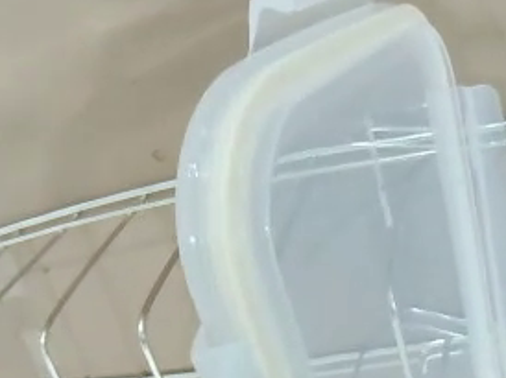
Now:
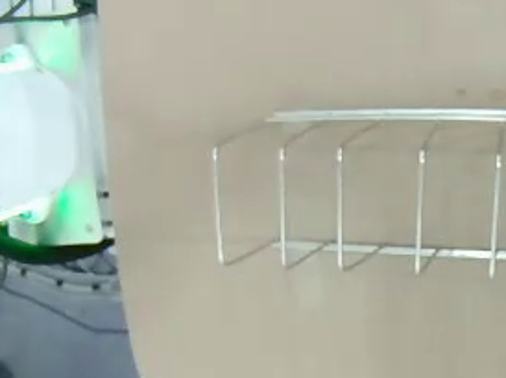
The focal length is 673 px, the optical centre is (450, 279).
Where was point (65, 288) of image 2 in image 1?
hidden
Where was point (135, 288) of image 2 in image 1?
out of view
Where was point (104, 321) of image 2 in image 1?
hidden
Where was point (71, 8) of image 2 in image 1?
out of view
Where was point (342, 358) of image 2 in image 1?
out of view
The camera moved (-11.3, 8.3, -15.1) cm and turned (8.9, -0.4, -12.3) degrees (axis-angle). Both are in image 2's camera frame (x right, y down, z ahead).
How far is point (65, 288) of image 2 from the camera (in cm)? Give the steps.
In image 1: hidden, so can't triangulate
Depth ≈ 150.3 cm
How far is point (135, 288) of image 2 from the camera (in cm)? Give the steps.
In image 1: out of view, so can't triangulate
Depth ≈ 47.9 cm
